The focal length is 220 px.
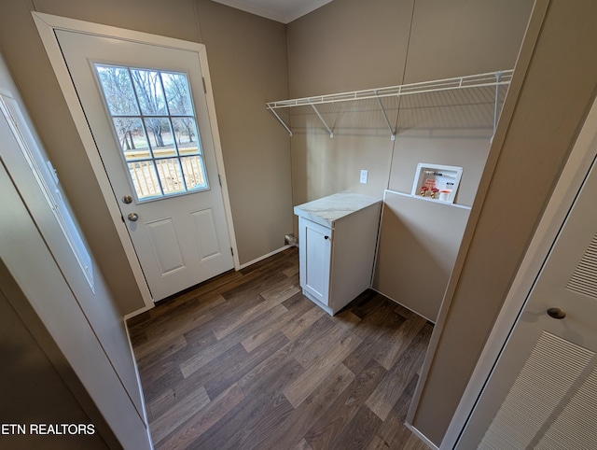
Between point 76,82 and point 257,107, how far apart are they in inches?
51.8

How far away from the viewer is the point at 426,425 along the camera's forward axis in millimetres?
1132

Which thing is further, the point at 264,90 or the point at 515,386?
the point at 264,90

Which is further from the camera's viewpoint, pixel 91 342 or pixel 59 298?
pixel 91 342

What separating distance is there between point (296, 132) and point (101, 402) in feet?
8.08

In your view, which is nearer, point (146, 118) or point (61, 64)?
point (61, 64)

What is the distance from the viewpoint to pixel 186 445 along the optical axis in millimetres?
1165

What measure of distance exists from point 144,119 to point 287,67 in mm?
1502

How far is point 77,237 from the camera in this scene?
4.17ft

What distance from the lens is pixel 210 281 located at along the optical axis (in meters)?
2.38

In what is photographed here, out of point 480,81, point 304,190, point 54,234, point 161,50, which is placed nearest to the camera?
point 54,234

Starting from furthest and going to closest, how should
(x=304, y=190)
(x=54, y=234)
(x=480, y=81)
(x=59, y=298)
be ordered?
(x=304, y=190) → (x=480, y=81) → (x=54, y=234) → (x=59, y=298)

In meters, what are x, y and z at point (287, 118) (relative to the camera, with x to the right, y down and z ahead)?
(-0.12, -1.18, 2.48)

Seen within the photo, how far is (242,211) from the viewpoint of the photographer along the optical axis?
2432 millimetres

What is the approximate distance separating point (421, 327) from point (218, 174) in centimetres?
222

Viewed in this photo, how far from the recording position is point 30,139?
3.44 feet

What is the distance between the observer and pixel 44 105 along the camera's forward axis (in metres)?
1.34

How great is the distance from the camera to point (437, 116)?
146cm

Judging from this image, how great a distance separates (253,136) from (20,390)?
2.21 meters

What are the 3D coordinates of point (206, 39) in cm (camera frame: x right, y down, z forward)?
(-74, -149, 181)

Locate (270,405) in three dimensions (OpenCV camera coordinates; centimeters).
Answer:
(-16, 107, 132)

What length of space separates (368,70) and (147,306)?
2718 mm

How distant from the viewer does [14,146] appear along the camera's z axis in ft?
2.22
